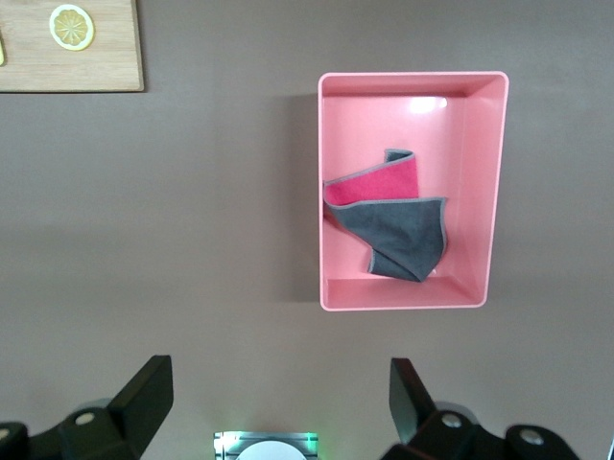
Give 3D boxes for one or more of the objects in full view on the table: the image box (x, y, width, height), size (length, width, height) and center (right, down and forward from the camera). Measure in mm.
pink plastic tray: [319, 72, 189, 238]; [323, 240, 89]; [140, -54, 547] mm

